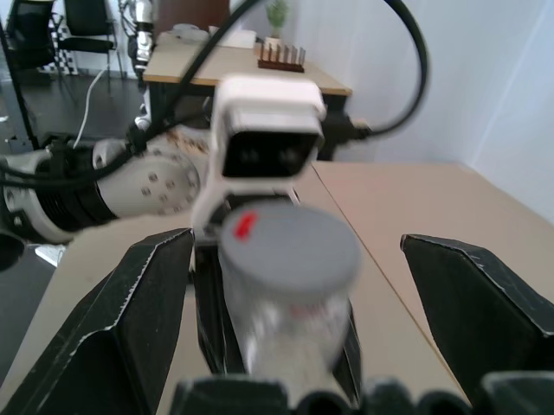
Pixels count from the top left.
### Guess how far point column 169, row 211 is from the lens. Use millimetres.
258 mm.

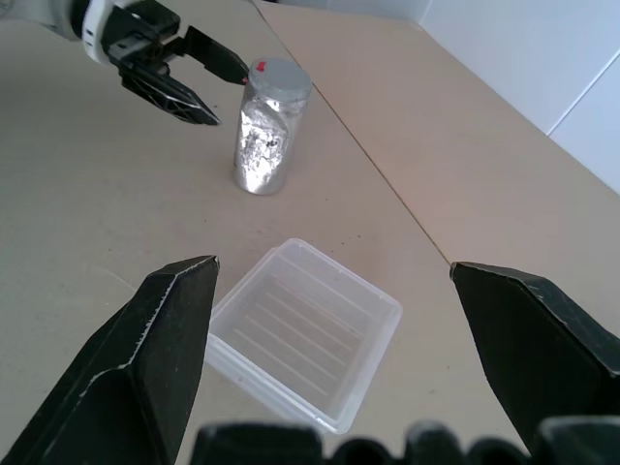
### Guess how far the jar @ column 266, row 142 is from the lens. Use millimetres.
318 mm.

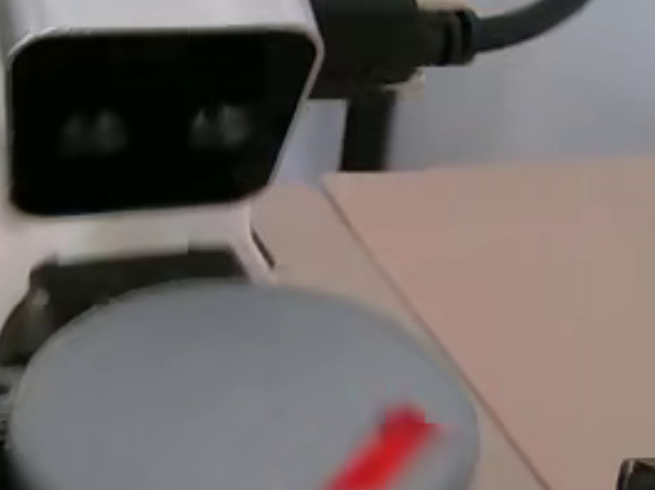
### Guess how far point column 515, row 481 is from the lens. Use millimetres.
432 mm.

